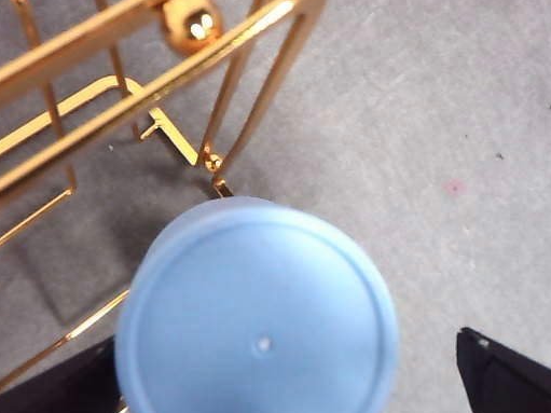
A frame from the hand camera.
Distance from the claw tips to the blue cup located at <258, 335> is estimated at 4 cm.
